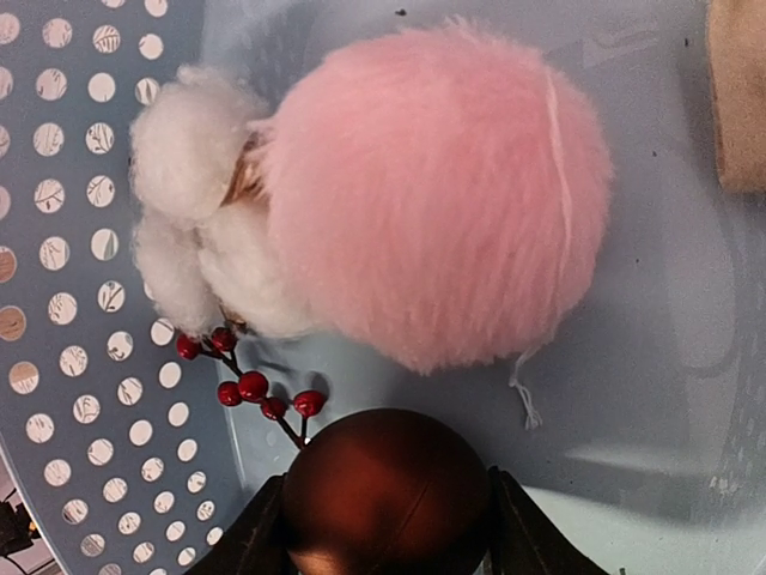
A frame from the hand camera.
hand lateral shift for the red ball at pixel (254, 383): left by 3.7 centimeters
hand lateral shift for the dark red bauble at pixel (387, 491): left by 0.1 centimeters
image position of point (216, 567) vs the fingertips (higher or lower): lower
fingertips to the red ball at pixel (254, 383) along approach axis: 2.3 centimeters
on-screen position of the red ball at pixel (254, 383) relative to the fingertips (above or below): above
